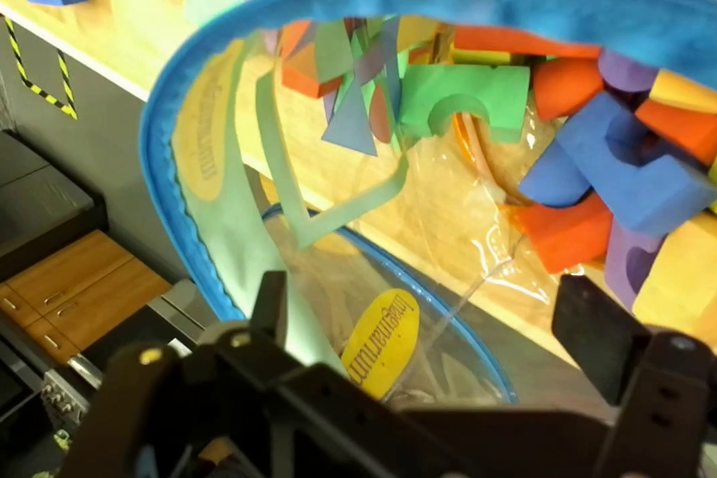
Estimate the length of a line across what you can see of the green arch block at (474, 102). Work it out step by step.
Real span: about 7.4 cm
Endpoints: (401, 98), (524, 105)
Span in the image = sqrt((524 - 401)^2 + (105 - 98)^2) = 123 px
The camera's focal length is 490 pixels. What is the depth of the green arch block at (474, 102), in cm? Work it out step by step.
Depth = focal length * real span / span in the image = 490 * 7.4 / 123 = 29.5 cm
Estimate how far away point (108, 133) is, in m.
2.365
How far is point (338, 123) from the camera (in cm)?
27.6
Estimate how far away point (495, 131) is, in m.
0.305
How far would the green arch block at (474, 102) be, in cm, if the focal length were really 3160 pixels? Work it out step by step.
Depth = focal length * real span / span in the image = 3160 * 7.4 / 123 = 190.1 cm
